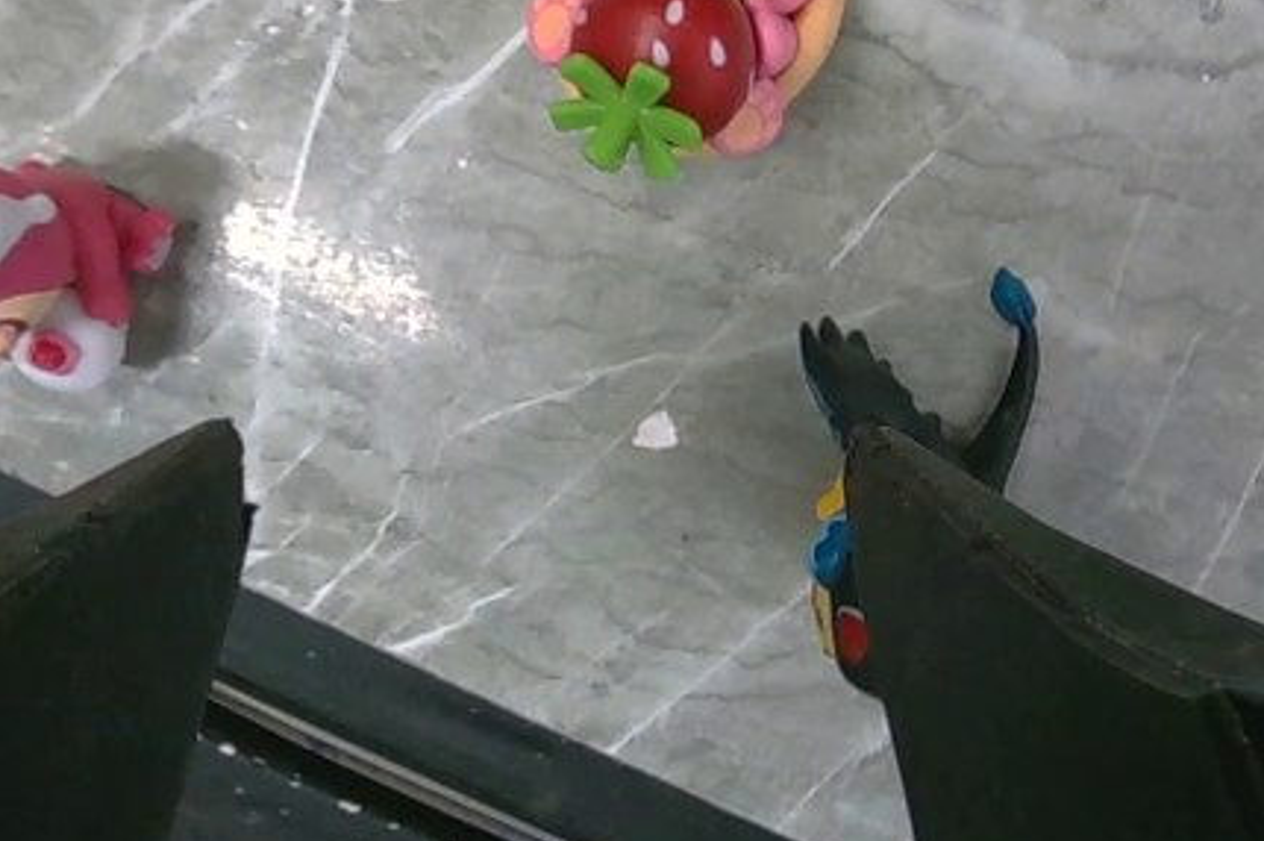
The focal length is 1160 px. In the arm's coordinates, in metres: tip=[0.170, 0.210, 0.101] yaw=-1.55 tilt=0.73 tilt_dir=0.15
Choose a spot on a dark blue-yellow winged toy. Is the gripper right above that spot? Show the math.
Dark blue-yellow winged toy: pixel (859, 392)
Going straight down, the gripper lands at: (615, 332)
Error right in the image ≈ 0.047 m
Error up in the image ≈ -0.004 m
Image right, in the arm's axes = (cos(yaw), sin(yaw)) = (cos(-1.55), sin(-1.55)) = (0.021, -1.000)
Image up, in the arm's axes = (-sin(yaw), cos(yaw)) = (1.000, 0.021)
Move = error right × image right + error up × image up = 0.047 × (0.021, -1.000) + (-0.004) × (1.000, 0.021) = (-0.003, -0.047) m
Goal = tip + move = (0.170, 0.210) + (-0.003, -0.047) = (0.167, 0.163) m
Length of the move = √((-0.003)² + (-0.047)²) = 0.047 m
Lined up (within 0.02 m)? 0.047 ≥ 0.02, so no
